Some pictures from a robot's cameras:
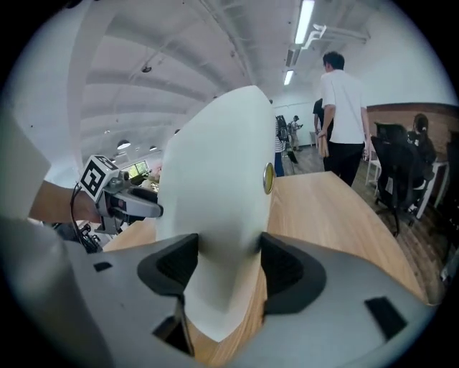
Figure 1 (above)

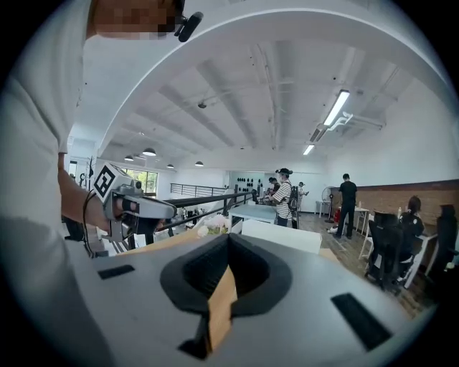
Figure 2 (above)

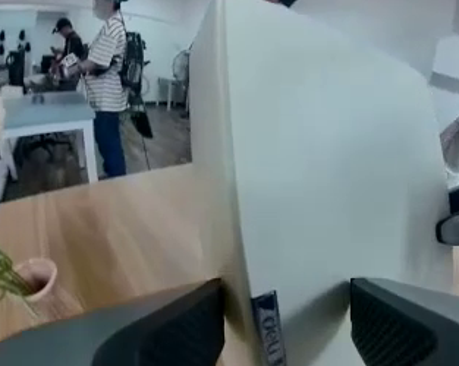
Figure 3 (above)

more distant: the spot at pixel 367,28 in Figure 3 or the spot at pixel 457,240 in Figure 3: spot at pixel 367,28 in Figure 3
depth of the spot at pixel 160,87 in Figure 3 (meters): 5.53
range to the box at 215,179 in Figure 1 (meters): 0.08
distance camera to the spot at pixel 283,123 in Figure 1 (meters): 1.57
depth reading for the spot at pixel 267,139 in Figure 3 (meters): 0.10
